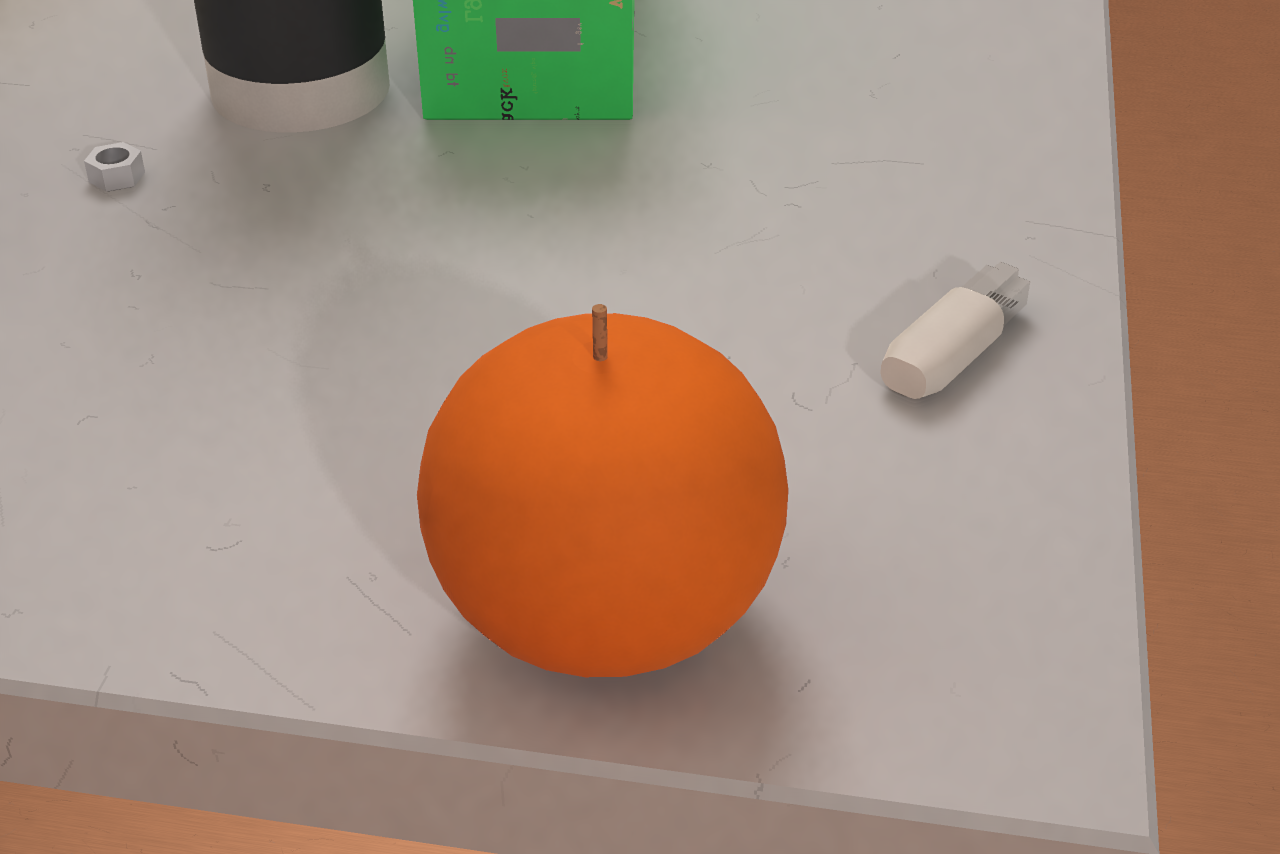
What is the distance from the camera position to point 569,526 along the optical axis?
0.954 ft

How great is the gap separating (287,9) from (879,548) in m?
0.225

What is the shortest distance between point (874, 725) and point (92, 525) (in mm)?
164

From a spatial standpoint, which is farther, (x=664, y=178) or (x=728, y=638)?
(x=664, y=178)

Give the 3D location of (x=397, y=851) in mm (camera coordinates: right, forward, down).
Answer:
(-172, 1260, 302)

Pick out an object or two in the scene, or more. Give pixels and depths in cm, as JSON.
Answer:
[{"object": "plug", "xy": [954, 332], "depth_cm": 39.6}]

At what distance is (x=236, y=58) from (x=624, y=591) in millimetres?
249

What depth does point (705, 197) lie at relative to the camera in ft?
1.522

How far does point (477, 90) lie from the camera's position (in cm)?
49.0

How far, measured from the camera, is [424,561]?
0.355m

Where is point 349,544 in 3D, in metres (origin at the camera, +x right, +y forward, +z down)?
(-0.059, 0.359, 0.024)

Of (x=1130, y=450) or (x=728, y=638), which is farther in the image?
(x=1130, y=450)

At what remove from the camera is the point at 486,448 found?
0.978 ft

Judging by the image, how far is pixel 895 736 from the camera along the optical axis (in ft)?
1.046

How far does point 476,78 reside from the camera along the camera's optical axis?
19.21 inches

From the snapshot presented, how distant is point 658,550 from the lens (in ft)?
0.960

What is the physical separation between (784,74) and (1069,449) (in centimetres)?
18.0

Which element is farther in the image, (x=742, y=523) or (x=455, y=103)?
(x=455, y=103)
